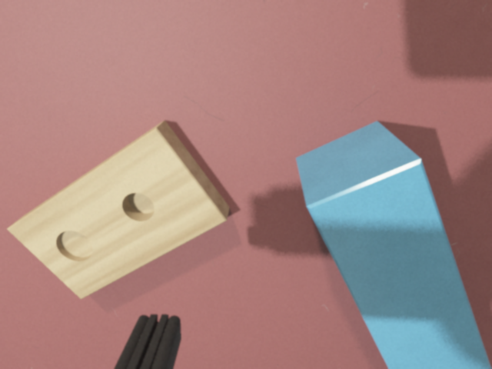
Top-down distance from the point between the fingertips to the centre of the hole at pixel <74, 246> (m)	0.055
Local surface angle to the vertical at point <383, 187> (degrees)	90
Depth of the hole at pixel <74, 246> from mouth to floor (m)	0.003
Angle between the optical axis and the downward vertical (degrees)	25
